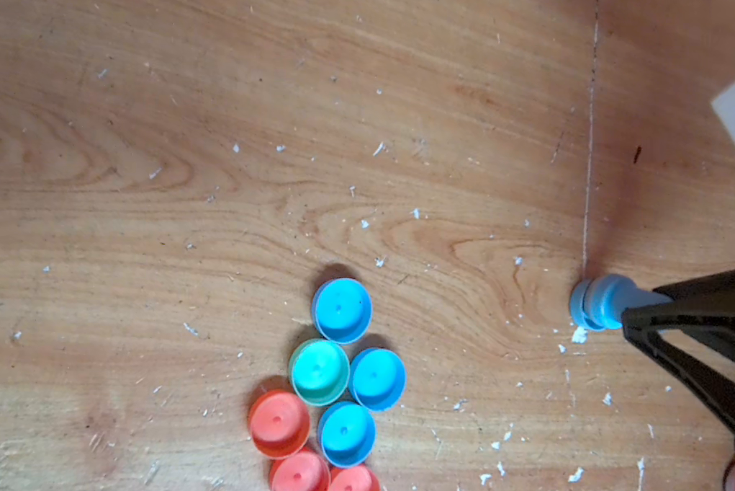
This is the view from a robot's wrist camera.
- For a 70 millimeters opening, is the loose cap at (348, 436) narrow enough? Yes or no?
- yes
